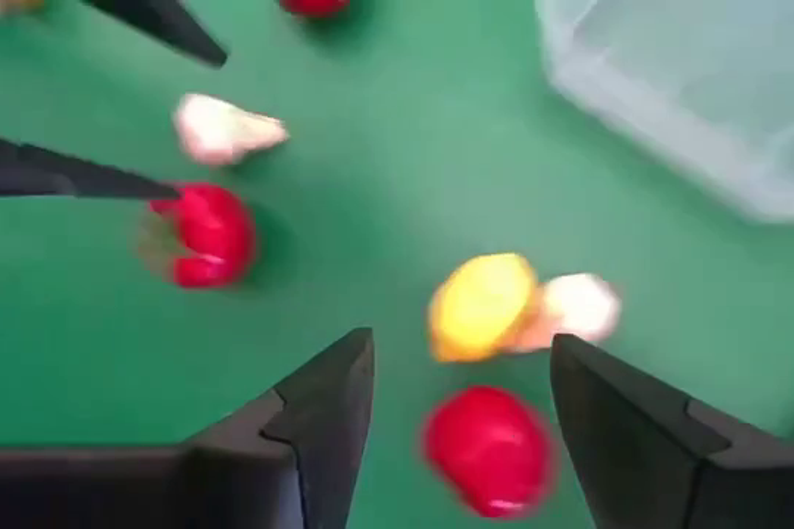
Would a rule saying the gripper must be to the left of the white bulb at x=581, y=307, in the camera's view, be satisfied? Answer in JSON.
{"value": "yes"}
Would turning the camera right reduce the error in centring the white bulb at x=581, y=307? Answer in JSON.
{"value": "yes"}
